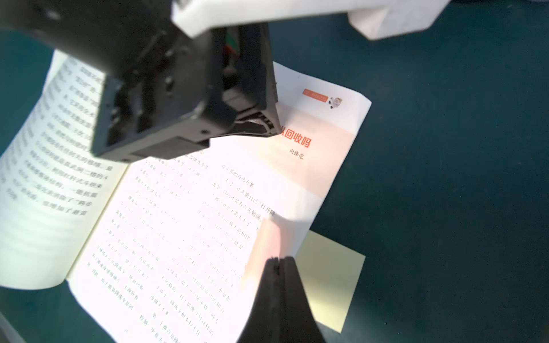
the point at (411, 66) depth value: 6.0 in
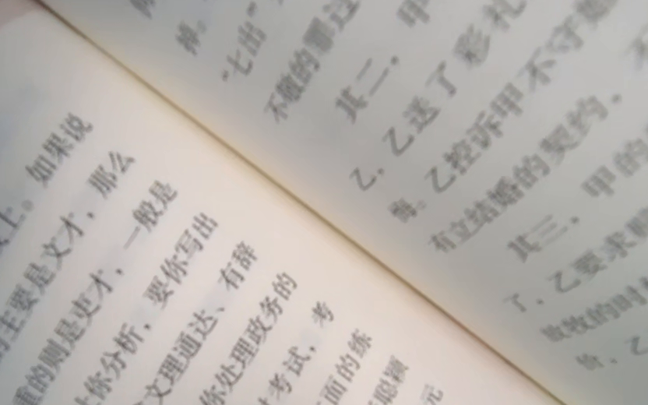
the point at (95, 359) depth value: 3.3 in
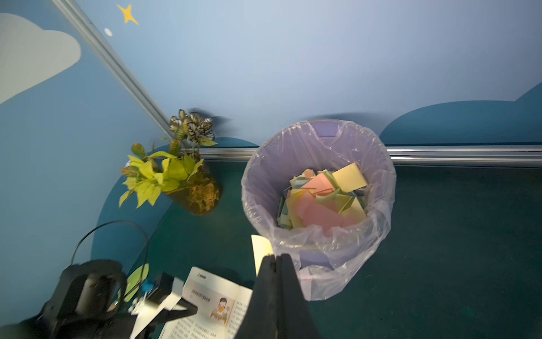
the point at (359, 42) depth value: 15.3 in
